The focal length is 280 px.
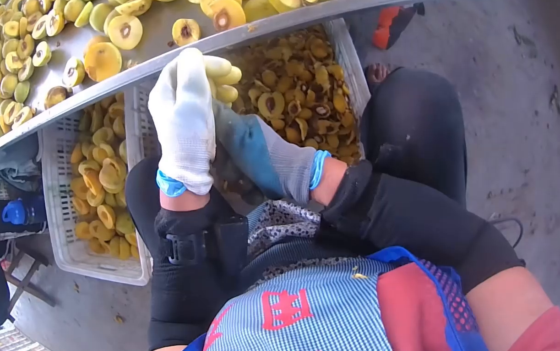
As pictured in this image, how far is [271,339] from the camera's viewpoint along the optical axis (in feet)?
0.635

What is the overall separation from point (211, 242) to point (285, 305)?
0.114 meters

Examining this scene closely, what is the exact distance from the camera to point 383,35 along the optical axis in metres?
0.635

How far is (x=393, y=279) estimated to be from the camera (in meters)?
0.211

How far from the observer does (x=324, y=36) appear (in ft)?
2.057

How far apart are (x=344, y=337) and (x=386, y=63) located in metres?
0.725

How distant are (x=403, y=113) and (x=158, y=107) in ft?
0.841

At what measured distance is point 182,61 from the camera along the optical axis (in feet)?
0.817

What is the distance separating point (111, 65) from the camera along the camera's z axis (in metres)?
0.367

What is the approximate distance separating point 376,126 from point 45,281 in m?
1.528

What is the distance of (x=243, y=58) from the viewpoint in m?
0.640

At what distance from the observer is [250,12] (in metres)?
0.333

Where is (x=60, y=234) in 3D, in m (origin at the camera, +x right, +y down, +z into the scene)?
(-0.616, 0.197, 0.624)

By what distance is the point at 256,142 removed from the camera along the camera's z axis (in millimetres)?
273

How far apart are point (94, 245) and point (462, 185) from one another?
92.4 centimetres

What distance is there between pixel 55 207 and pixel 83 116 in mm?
301

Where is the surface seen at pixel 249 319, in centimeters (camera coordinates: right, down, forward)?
(-2.2, 12.5, 22.2)

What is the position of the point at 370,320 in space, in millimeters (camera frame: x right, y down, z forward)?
(67, 103, 175)
